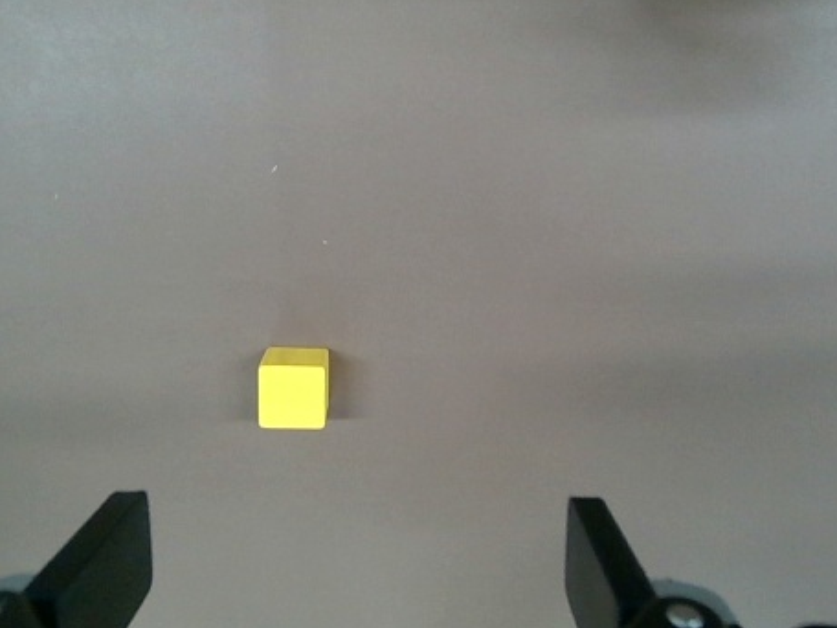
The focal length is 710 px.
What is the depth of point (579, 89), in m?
0.53
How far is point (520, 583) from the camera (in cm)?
61.1
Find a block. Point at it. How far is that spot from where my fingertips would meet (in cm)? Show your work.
Where the fingertips would meet: at (365, 515), depth ≈ 16.4 cm
Block: at (296, 388), depth ≈ 52.8 cm
Forward = object depth - fingertip depth = 52.8 - 16.4 = 36.4 cm
Right of the fingertips ≈ -7.5 cm
Down from the fingertips ≈ 3.8 cm
Distance = √(forward² + right² + down²) = √(36.4² + (-7.5)² + 3.8²) = 37.4 cm
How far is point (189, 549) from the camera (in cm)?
60.6
